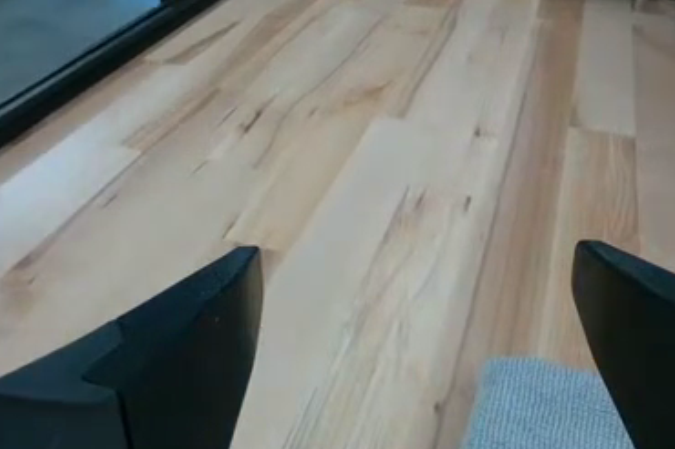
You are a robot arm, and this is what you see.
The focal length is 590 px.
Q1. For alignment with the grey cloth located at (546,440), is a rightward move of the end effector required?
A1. Yes

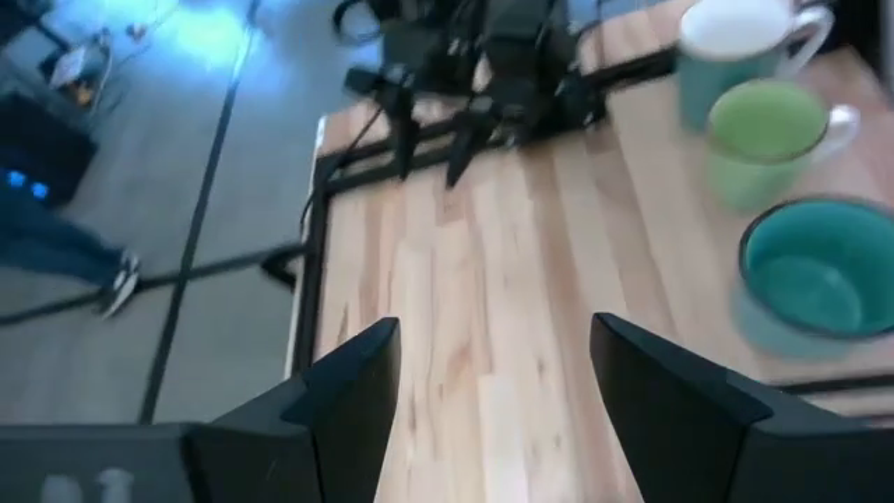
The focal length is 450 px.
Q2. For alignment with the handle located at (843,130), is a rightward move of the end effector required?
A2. Yes

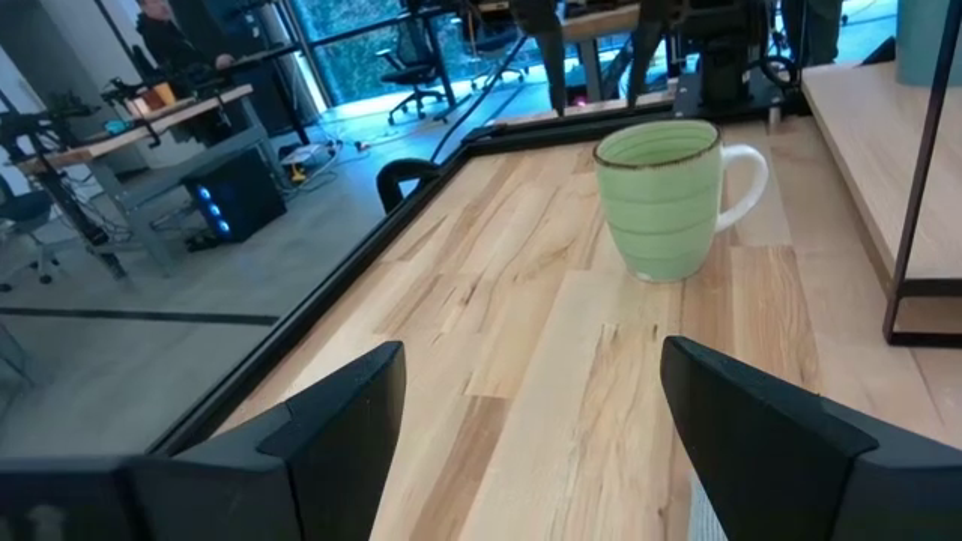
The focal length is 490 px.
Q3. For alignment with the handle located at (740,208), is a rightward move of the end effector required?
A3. Yes

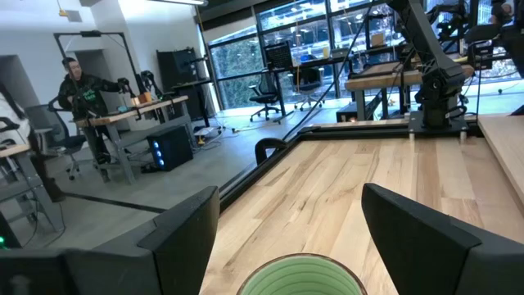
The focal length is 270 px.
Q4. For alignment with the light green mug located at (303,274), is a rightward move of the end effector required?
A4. Yes

